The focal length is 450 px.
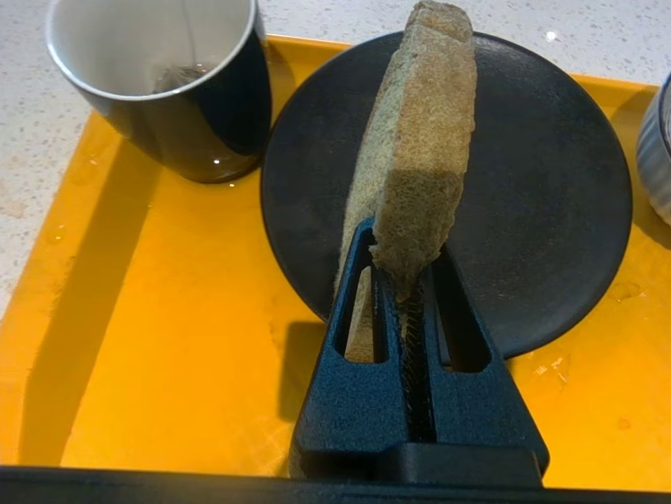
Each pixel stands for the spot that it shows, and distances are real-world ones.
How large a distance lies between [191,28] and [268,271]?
13.3cm

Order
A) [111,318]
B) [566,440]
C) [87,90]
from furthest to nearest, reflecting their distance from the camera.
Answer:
[111,318]
[566,440]
[87,90]

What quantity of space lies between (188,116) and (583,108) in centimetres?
21.0

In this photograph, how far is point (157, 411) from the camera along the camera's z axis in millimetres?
229

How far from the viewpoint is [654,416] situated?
217 mm

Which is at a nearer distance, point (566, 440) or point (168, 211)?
point (566, 440)

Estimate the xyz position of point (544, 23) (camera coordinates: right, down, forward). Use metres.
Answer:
(0.139, -0.152, 0.291)

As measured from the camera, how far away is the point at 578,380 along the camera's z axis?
22.4cm

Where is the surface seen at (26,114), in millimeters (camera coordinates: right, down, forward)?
(-198, -88, 294)

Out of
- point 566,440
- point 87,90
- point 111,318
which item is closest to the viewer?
point 87,90

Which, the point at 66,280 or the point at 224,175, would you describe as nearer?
the point at 66,280

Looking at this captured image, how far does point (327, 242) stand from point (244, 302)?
56mm

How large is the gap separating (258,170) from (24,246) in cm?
14.1

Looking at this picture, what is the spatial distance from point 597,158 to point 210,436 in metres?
0.249

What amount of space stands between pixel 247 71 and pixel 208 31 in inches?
2.47

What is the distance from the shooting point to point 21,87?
30.1cm

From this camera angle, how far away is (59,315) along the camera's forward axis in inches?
8.81

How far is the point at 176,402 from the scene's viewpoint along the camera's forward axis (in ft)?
0.753

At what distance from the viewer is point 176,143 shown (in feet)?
0.703

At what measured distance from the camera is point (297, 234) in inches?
9.39

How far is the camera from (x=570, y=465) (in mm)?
212

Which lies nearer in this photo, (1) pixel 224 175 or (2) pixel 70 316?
(2) pixel 70 316

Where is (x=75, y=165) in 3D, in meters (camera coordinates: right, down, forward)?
(-0.141, -0.047, 0.248)
